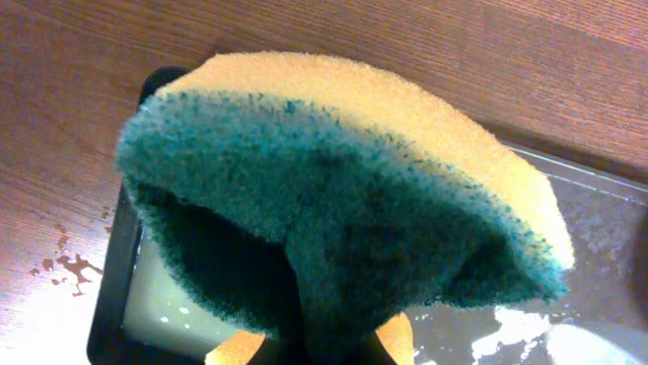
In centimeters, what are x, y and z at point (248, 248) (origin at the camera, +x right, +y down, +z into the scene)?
(-1.7, 1.5, 7.6)

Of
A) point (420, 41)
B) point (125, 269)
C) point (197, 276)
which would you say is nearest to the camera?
point (197, 276)

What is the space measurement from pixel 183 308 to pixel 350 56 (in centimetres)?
27.7

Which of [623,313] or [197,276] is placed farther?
[623,313]

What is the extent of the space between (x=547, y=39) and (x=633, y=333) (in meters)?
0.290

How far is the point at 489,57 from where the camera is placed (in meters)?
0.265

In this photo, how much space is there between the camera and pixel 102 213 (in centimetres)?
29.7

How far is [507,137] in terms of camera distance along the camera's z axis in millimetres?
278

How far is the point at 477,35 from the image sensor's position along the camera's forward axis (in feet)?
0.859

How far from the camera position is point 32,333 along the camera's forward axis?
1.067 feet

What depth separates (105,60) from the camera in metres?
0.270

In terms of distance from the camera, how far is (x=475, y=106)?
0.273m

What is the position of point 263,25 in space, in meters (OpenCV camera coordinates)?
(-0.049, -0.125, 0.263)

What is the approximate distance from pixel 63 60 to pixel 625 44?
0.458 metres

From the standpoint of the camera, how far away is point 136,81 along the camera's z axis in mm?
273

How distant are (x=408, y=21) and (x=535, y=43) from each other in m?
0.105

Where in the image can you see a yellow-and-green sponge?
(335, 193)

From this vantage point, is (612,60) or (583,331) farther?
(583,331)
